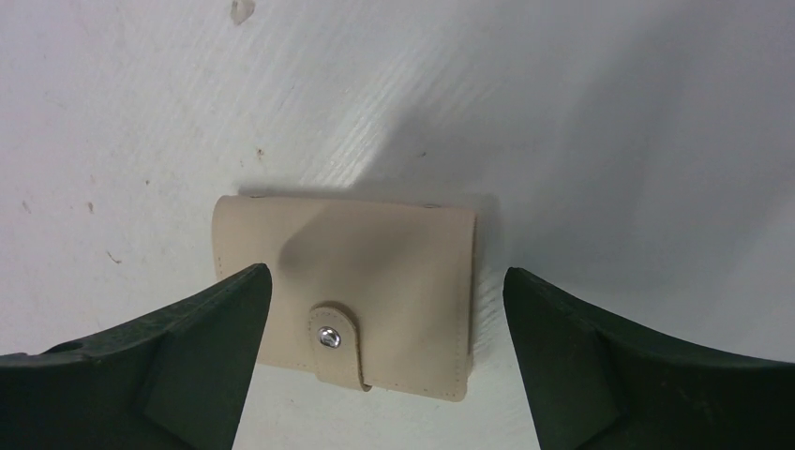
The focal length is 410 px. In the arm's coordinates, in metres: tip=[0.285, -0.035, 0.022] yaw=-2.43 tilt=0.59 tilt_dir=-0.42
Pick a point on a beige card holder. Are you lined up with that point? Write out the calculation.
Beige card holder: at (368, 260)
Spot straight below the gripper: (388, 270)
Error right in the picture ~ -0.008 m
Error up in the picture ~ 0.003 m
Picture right, in the arm's axes = (cos(yaw), sin(yaw)) = (cos(-2.43), sin(-2.43)) = (-0.757, -0.653)
Picture up, in the arm's axes = (-sin(yaw), cos(yaw)) = (0.653, -0.757)
Move = error right * picture right + error up * picture up = -0.008 * (-0.757, -0.653) + 0.003 * (0.653, -0.757) = (0.008, 0.003) m
Goal = tip + move = (0.285, -0.035) + (0.008, 0.003) = (0.293, -0.032) m
Length of the move = sqrt(0.008**2 + 0.003**2) = 0.009 m
Lined up (within 0.02 m)? 0.009 < 0.02, so yes
